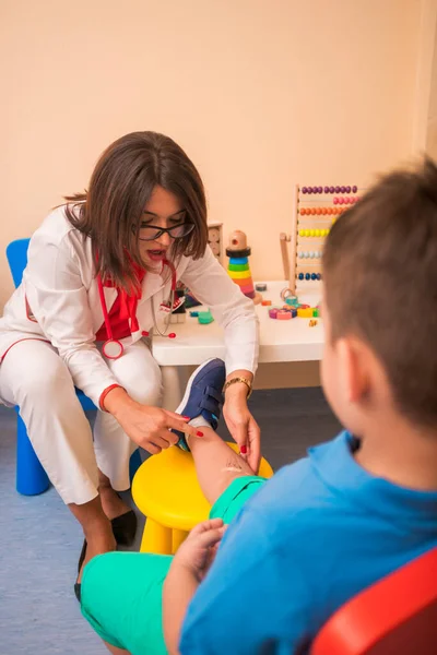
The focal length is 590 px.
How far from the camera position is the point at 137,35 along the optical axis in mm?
1780

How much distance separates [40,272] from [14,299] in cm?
21

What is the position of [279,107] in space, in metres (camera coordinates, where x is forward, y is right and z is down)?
(1.88, 0.19, -0.70)

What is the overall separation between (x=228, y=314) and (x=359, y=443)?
920 mm

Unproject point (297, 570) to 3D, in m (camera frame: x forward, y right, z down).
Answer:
(0.51, 0.07, 0.21)

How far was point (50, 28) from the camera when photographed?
176 cm

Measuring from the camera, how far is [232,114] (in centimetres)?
187

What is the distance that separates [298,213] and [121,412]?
3.11ft

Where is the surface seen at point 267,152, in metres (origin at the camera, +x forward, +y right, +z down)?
(1.92, 0.16, -0.57)

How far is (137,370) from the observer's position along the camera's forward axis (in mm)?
1396

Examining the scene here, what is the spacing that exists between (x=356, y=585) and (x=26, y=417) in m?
0.92

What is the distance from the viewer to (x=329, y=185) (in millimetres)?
1963

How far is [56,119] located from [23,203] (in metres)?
0.29

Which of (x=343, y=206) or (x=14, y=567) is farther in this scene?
(x=343, y=206)

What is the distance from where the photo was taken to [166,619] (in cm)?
68

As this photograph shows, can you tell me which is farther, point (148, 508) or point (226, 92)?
point (226, 92)

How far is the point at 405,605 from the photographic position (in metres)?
0.41

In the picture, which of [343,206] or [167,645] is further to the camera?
[343,206]

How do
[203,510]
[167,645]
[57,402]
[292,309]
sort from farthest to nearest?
[292,309]
[57,402]
[203,510]
[167,645]

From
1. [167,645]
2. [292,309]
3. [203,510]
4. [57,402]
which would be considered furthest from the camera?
[292,309]

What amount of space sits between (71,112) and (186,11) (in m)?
0.46

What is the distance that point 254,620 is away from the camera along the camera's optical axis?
0.53 metres

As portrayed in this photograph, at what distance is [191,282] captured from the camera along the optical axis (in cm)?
151
